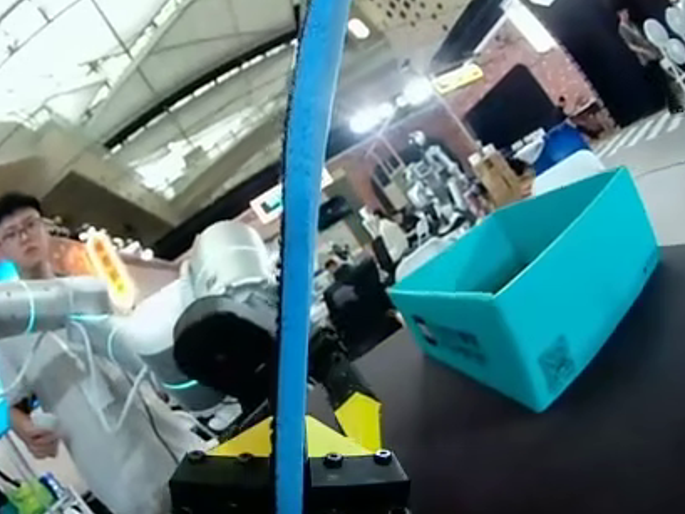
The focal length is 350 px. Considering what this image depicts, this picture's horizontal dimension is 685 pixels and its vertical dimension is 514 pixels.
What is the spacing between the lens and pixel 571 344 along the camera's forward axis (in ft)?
0.99

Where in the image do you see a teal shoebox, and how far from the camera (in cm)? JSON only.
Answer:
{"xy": [521, 297], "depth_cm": 29.4}

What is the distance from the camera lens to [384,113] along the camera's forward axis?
6300 millimetres

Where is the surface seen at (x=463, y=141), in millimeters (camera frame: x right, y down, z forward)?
(2194, -2076, 5848)

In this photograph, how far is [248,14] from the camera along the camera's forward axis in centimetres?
465.5

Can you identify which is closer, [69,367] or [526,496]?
[526,496]

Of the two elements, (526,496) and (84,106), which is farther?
(84,106)

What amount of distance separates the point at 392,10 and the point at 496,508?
7.09 meters

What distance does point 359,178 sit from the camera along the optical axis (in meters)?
6.66

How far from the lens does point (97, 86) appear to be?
3.88 m

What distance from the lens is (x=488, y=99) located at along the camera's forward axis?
5568 millimetres

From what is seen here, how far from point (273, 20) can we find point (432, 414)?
656.0 centimetres

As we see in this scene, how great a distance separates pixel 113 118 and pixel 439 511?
6126mm

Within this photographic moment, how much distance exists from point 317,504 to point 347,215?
6.70 metres

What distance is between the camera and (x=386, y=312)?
1.85 meters

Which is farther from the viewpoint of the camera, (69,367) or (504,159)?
(504,159)

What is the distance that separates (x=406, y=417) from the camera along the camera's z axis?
0.46 metres

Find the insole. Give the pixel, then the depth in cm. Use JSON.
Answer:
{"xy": [310, 178], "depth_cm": 6.3}

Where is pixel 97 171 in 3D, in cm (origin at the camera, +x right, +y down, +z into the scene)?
(-411.1, -159.4, 488.3)
